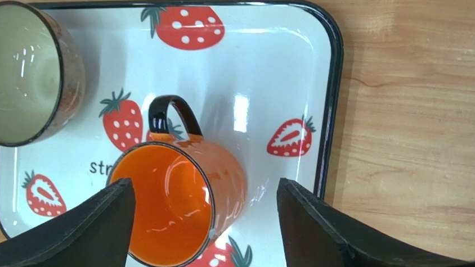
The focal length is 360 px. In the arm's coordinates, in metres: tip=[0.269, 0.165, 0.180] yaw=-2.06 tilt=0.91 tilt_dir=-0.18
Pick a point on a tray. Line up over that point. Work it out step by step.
Tray: at (254, 77)
Going straight down, the gripper lands at: (280, 161)
Error right in the image ~ -0.021 m
Error up in the image ~ 0.071 m
Image right, in the arm's axes = (cos(yaw), sin(yaw)) = (cos(-2.06), sin(-2.06)) = (-0.470, -0.883)
Image up, in the arm's axes = (-sin(yaw), cos(yaw)) = (0.883, -0.470)
Move = error right * image right + error up * image up = -0.021 * (-0.470, -0.883) + 0.071 * (0.883, -0.470) = (0.073, -0.015) m
Goal = tip + move = (0.269, 0.165) + (0.073, -0.015) = (0.342, 0.150) m
Length of the move = sqrt(0.073**2 + (-0.015)**2) = 0.075 m
Lined up to begin with (within 0.02 m)? 0.075 >= 0.02, so no
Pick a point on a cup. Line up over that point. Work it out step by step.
Cup: at (199, 211)
Going straight down, the gripper lands at: (280, 161)
Error right in the image ~ -0.065 m
Error up in the image ~ -0.041 m
Image right, in the arm's axes = (cos(yaw), sin(yaw)) = (cos(-2.06), sin(-2.06)) = (-0.470, -0.883)
Image up, in the arm's axes = (-sin(yaw), cos(yaw)) = (0.883, -0.470)
Move = error right * image right + error up * image up = -0.065 * (-0.470, -0.883) + (-0.041) * (0.883, -0.470) = (-0.006, 0.077) m
Goal = tip + move = (0.269, 0.165) + (-0.006, 0.077) = (0.263, 0.242) m
Length of the move = sqrt((-0.006)**2 + 0.077**2) = 0.077 m
Lined up to begin with (within 0.02 m)? 0.077 >= 0.02, so no
